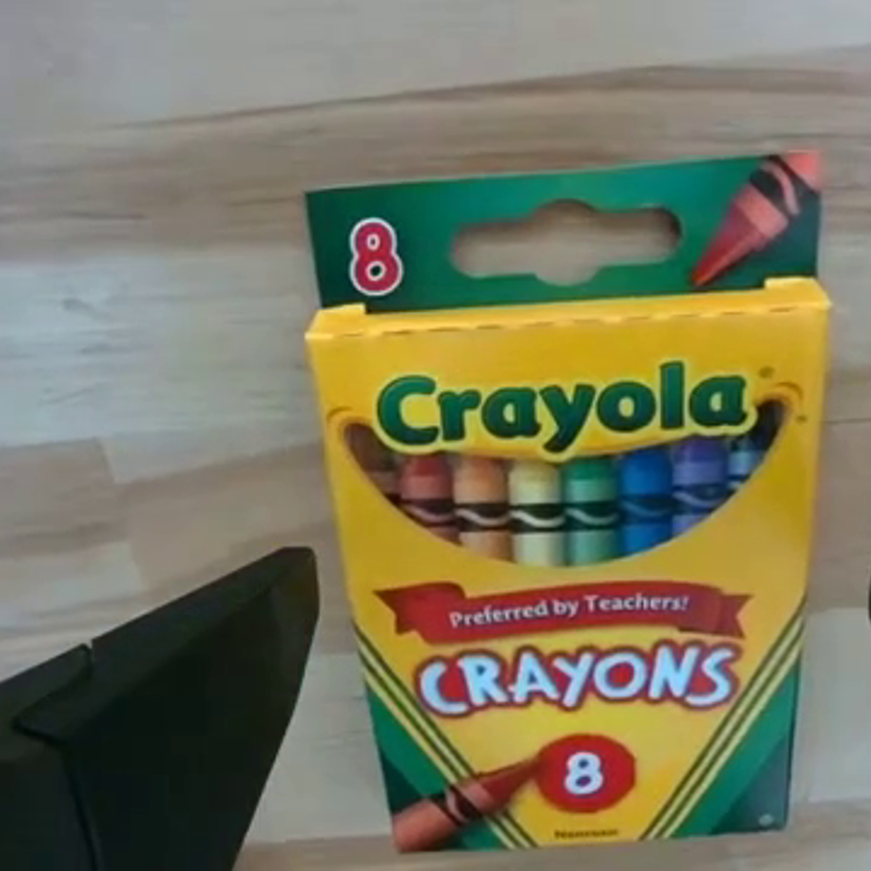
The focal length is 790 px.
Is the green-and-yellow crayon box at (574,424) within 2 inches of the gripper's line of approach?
yes

